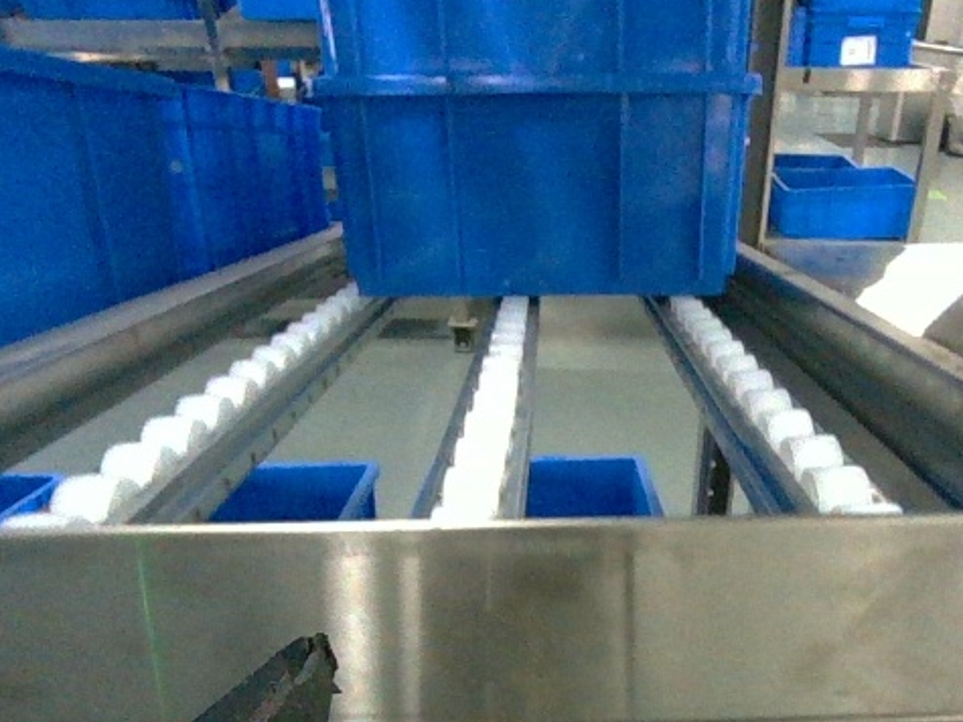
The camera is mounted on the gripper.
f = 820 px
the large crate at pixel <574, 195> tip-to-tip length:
0.32 meters.
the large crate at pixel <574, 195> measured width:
0.16 meters.
